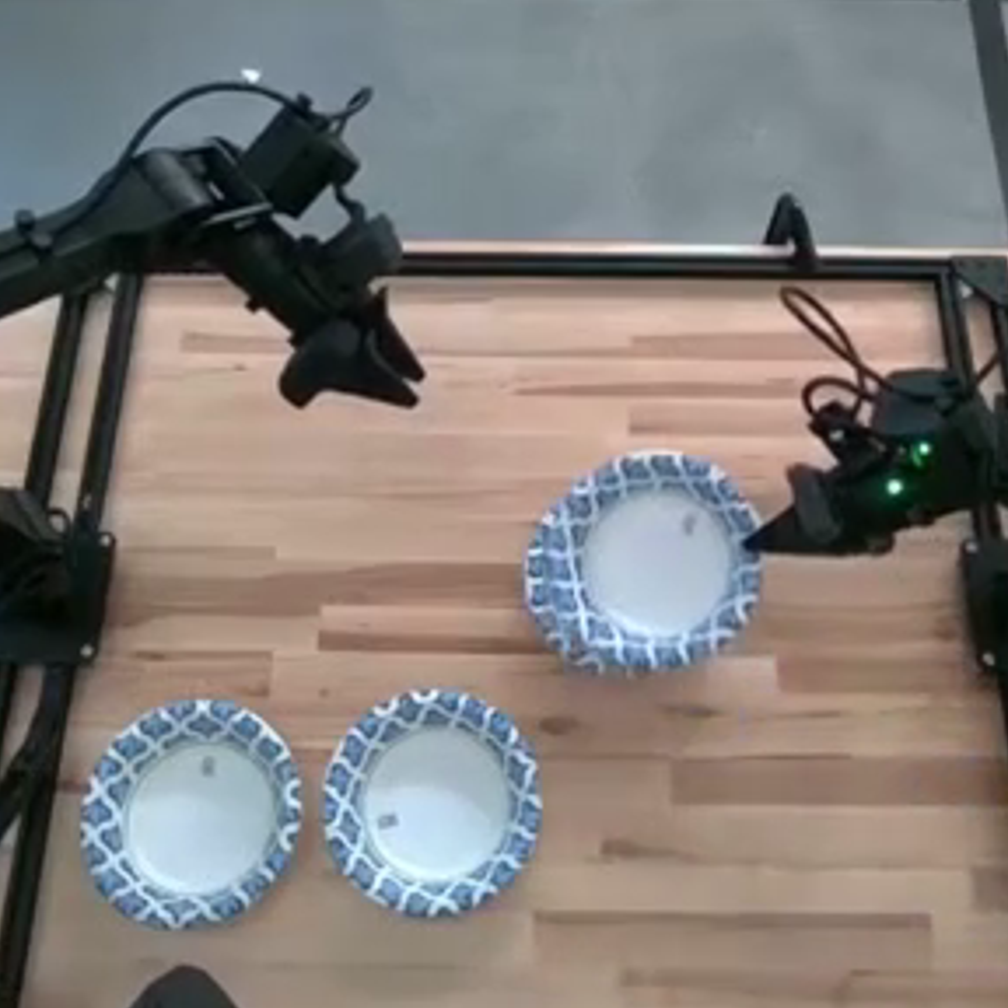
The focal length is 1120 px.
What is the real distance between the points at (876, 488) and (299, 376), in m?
0.44
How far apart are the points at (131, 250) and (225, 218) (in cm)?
6.5
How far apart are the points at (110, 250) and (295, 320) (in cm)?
14.9
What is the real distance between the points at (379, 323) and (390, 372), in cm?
6.0
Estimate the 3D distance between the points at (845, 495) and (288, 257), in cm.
45.8
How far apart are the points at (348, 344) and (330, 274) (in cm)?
6.7
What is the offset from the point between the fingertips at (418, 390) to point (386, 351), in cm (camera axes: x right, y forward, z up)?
-2.6, 1.0, 3.2
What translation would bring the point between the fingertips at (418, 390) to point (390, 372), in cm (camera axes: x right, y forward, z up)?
-1.8, -4.1, 1.1
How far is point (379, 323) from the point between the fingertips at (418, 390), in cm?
6.2
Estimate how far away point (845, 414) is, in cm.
85.8
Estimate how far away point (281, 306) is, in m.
0.83
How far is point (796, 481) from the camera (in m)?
0.82
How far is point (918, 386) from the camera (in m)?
0.78
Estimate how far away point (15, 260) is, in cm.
70.0
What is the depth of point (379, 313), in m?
0.89
